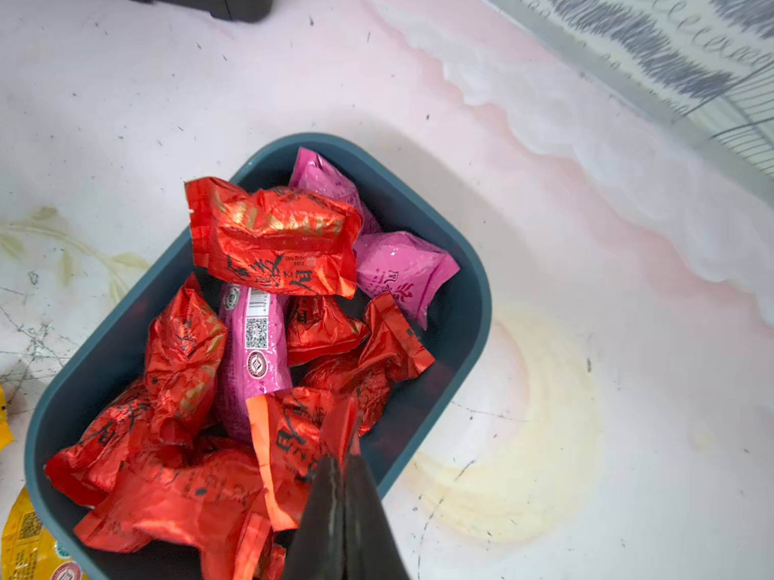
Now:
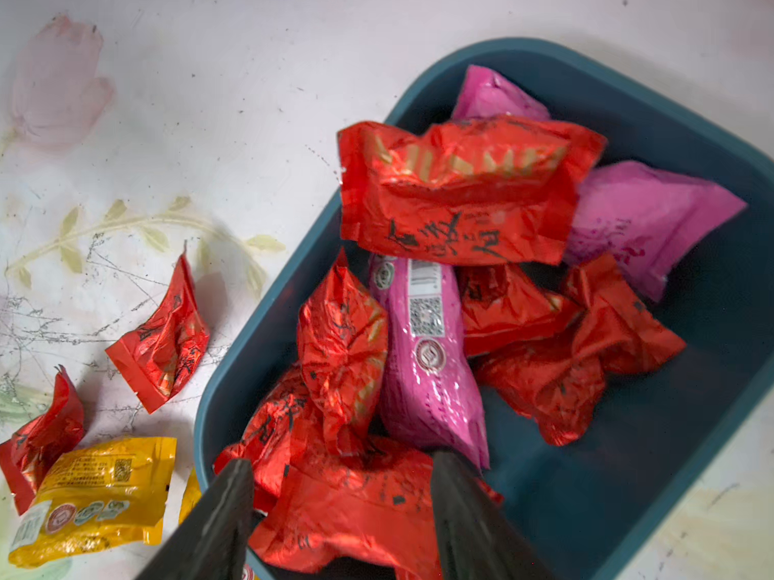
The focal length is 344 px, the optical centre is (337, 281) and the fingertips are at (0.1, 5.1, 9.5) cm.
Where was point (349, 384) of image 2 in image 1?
[180, 386]
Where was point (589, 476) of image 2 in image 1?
[369, 457]
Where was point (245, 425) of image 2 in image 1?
[85, 428]
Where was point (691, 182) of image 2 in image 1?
[435, 250]
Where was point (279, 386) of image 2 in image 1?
[126, 392]
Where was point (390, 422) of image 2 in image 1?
[228, 423]
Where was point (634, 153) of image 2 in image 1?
[409, 226]
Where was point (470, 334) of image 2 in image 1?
[294, 349]
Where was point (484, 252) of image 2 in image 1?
[299, 286]
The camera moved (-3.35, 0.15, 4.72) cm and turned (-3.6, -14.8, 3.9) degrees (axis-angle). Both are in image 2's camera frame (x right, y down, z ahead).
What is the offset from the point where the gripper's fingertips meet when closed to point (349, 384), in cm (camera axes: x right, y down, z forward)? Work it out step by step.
In image 1: (180, 386)
Lens distortion: small
Corrected for the turn = (180, 386) rotated by (3.6, 14.8, -3.9) degrees = (286, 362)
Disparity in x = 286 - 349 = -63 px
Pixels from centre = 286 - 337 = -51 px
Depth = (focal length * move right - pixels from centre * move ahead) / disparity = (344 * (-3.35) - (-51) * 4.72) / (-63) = (-1152.4 - (-240.72)) / (-63) = -911.68 / (-63) = 14.5 cm
Right of the camera ~ 0.5 cm
Down from the camera ~ 4.0 cm
From the fingertips = (right, down, depth) - fingertips = (0.5, 4.0, 14.5) - (0.1, 5.1, 9.5) = (0.4, -1.1, 5.0) cm
Between the fingers? no
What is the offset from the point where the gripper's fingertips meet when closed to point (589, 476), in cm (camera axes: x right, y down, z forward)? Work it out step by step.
In image 1: (369, 457)
Lens distortion: small
Corrected for the turn = (369, 457) rotated by (3.6, 14.8, -3.9) degrees = (472, 435)
Disparity in x = 472 - 589 = -117 px
Pixels from centre = 472 - 337 = 135 px
Depth = (focal length * move right - pixels from centre * move ahead) / disparity = (344 * (-3.35) - 135 * 4.72) / (-117) = (-1152.4 - 637.2) / (-117) = -1789.6 / (-117) = 15.3 cm
Right of the camera ~ 11.2 cm
Down from the camera ~ 8.1 cm
From the fingertips = (right, down, depth) - fingertips = (11.2, 8.1, 15.3) - (0.1, 5.1, 9.5) = (11.1, 3.0, 5.8) cm
Between the fingers? no
